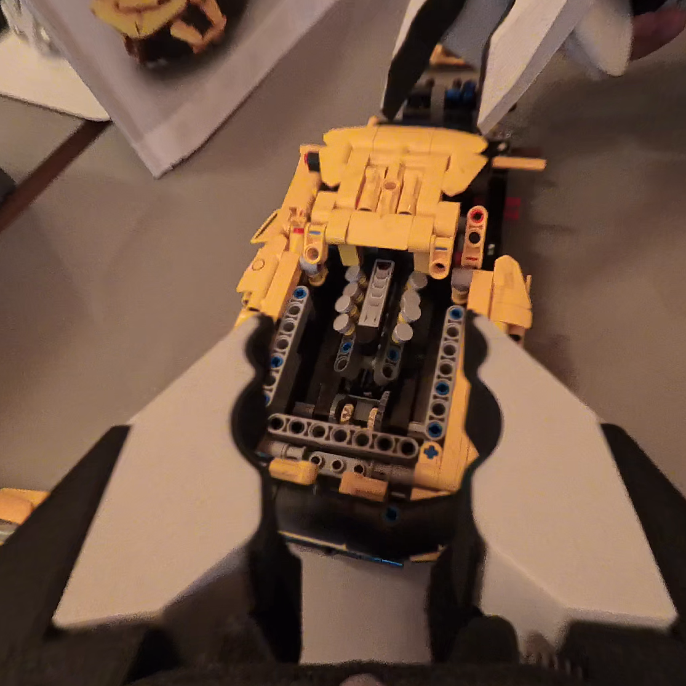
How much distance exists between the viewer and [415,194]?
0.631 ft

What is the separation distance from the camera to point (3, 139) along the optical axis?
37.3 centimetres

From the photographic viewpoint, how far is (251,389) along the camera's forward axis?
10.2 cm

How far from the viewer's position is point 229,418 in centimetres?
9.4

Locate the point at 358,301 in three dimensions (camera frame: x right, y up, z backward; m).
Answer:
(0.008, 0.016, -0.200)

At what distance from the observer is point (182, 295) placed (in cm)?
27.9

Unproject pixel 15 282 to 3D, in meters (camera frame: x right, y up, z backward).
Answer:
(-0.189, 0.034, -0.304)

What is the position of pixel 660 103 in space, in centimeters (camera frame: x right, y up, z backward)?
(18.9, 14.0, -28.7)

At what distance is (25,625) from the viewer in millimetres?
62

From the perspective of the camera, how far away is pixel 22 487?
0.785ft

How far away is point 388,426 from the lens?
0.184m

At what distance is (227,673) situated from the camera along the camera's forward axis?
0.169 ft
